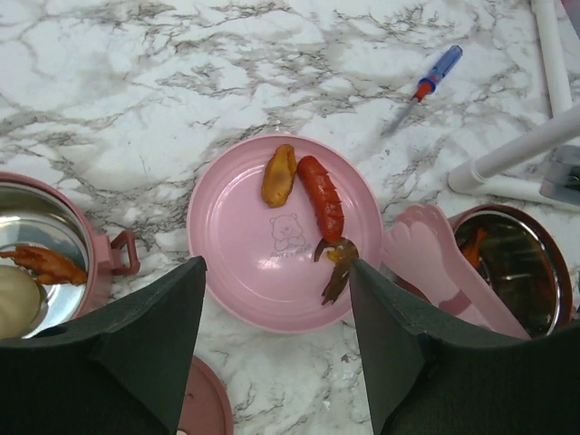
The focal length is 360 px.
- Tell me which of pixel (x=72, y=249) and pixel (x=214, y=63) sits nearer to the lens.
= pixel (x=72, y=249)
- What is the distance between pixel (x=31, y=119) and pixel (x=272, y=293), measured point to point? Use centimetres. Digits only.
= 28.3
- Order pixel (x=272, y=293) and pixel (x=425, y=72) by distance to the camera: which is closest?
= pixel (x=272, y=293)
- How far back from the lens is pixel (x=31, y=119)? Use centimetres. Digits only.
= 33.1
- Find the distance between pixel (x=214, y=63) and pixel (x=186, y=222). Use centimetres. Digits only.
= 18.6
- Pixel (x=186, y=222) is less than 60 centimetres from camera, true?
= yes
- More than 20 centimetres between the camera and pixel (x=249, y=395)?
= yes
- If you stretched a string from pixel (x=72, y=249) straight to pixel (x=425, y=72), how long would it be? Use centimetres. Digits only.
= 47.8
